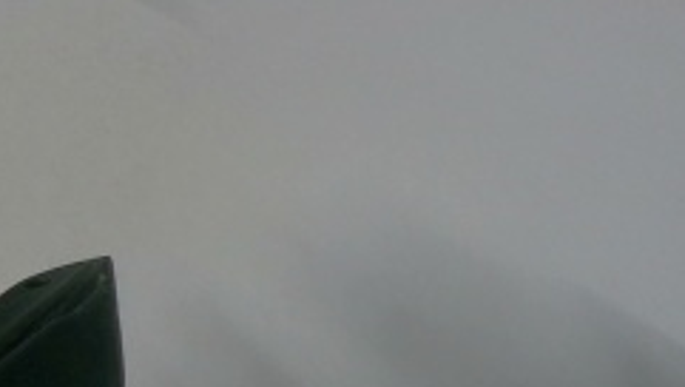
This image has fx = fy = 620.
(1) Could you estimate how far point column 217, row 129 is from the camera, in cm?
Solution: 20.6 centimeters or so.
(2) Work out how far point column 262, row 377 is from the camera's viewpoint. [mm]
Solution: It's roughly 144 millimeters from the lens.
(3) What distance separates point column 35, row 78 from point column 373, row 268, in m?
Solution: 0.153 meters or so.
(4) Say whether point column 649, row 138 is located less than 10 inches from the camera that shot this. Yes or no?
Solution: Yes
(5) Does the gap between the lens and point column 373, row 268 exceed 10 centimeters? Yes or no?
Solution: Yes
